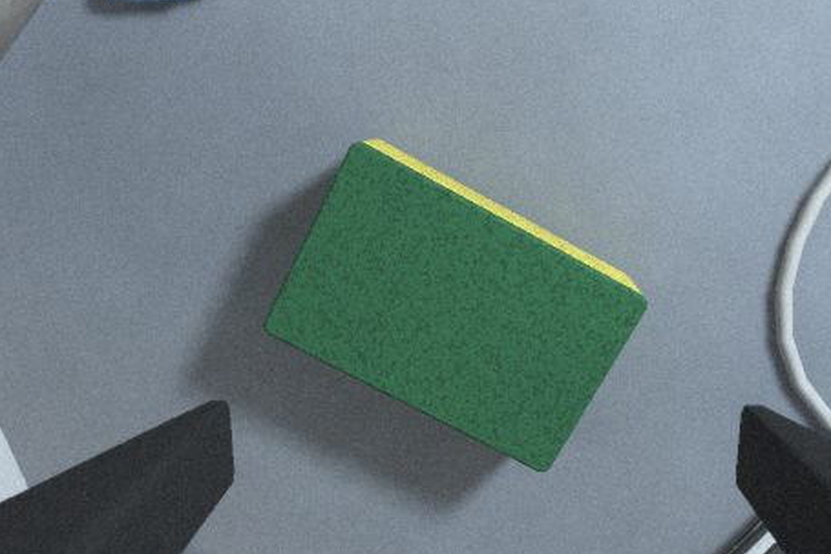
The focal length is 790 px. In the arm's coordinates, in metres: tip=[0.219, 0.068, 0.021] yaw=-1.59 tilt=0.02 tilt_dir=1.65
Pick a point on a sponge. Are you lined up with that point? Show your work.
Sponge: at (453, 304)
Spot straight below the gripper: (492, 316)
Error right in the picture: about -0.011 m
Error up in the picture: about 0.004 m
Picture right, in the arm's axes = (cos(yaw), sin(yaw)) = (cos(-1.59), sin(-1.59)) = (-0.019, -1.000)
Picture up, in the arm's axes = (-sin(yaw), cos(yaw)) = (1.000, -0.019)
Move = error right * picture right + error up * picture up = -0.011 * (-0.019, -1.000) + 0.004 * (1.000, -0.019) = (0.004, 0.011) m
Target = tip + move = (0.219, 0.068) + (0.004, 0.011) = (0.223, 0.079) m
Distance to move = sqrt(0.004^2 + 0.011^2) = 0.012 m
Lined up (within 0.02 m)? 0.012 < 0.02, so yes
